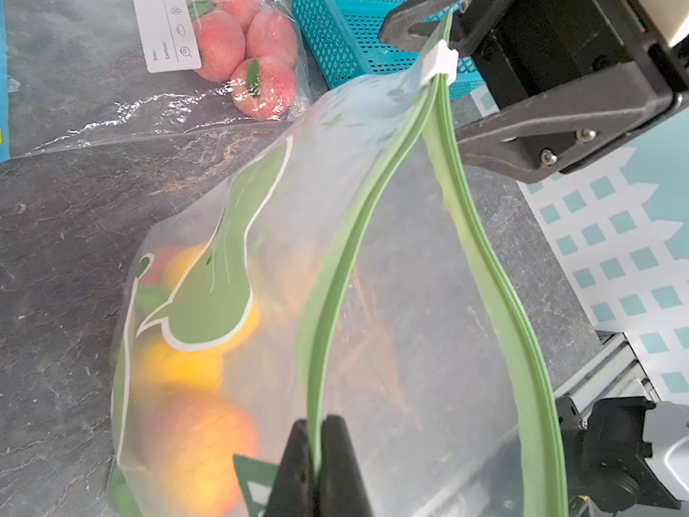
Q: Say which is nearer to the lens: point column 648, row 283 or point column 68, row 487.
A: point column 68, row 487
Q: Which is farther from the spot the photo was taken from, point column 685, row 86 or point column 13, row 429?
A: point column 13, row 429
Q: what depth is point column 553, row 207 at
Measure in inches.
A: 30.0
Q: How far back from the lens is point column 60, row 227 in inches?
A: 13.3
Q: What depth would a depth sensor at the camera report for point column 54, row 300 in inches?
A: 12.6
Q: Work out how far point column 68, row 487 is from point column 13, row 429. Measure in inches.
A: 2.2
